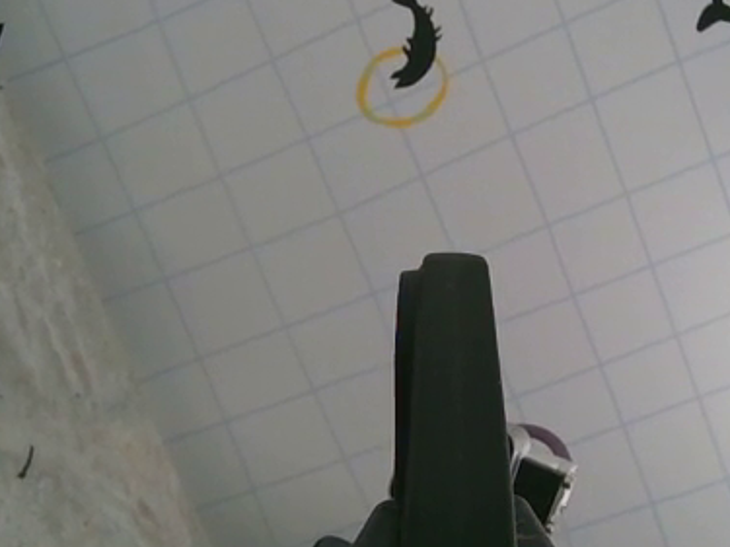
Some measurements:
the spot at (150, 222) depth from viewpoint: 71 centimeters.
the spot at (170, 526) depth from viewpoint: 62 centimeters.
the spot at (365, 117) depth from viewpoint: 67 centimeters.
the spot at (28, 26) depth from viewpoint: 71 centimeters.
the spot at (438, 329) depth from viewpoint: 10 centimeters.
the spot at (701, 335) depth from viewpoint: 65 centimeters.
